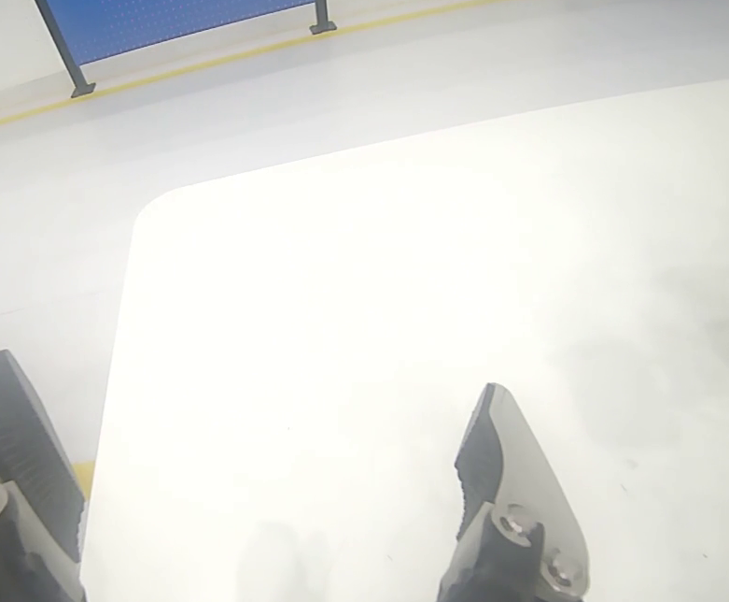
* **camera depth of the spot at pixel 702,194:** 16.0 in.
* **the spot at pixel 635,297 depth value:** 13.2 in.
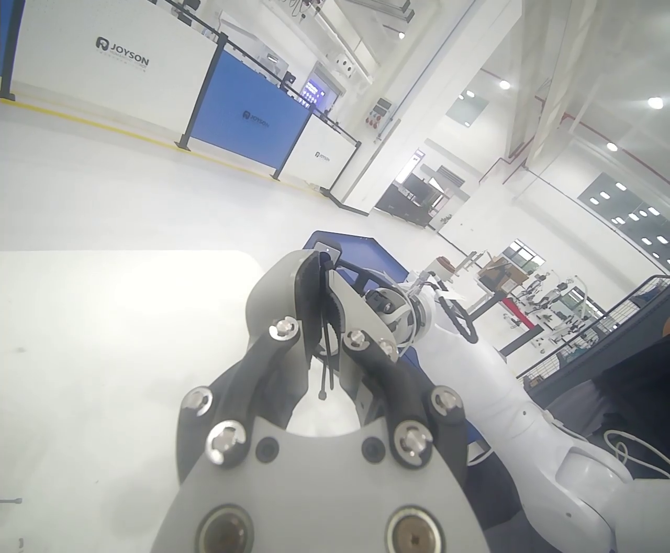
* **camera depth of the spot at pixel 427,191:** 240.4 in.
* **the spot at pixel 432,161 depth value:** 235.4 in.
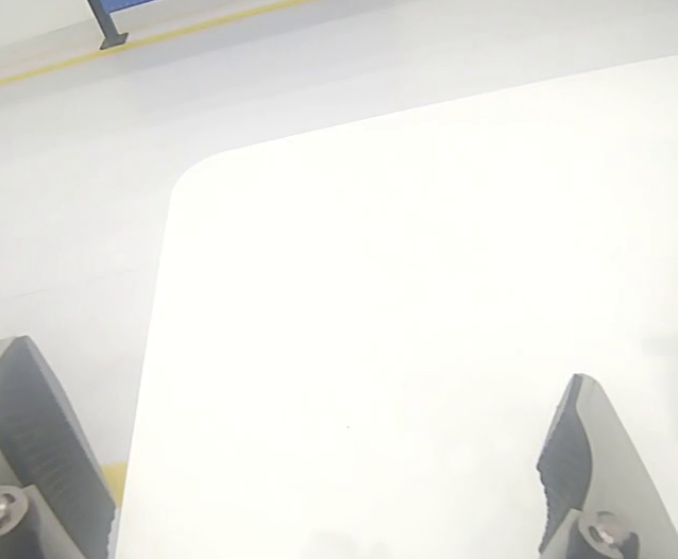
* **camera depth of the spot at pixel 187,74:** 96.2 in.
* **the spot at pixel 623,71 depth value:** 18.1 in.
